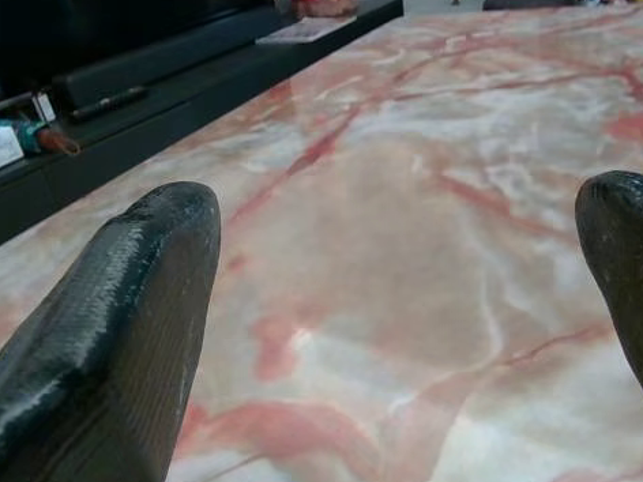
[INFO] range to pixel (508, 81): 0.461m
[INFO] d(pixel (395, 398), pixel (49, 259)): 0.241m
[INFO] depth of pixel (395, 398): 0.196m
